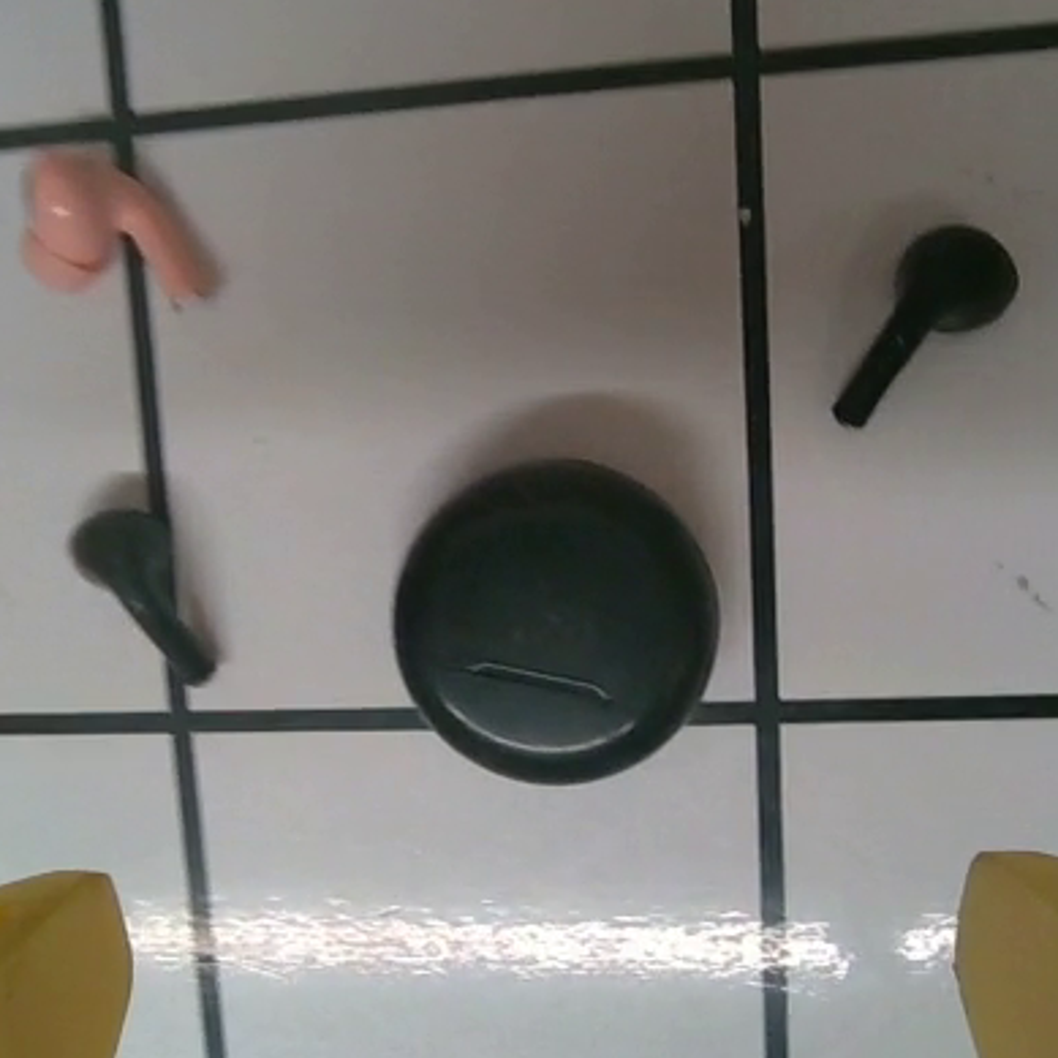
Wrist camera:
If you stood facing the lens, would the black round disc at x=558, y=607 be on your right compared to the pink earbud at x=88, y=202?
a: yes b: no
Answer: b
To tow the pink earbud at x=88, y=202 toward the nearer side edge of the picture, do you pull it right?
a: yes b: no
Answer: b
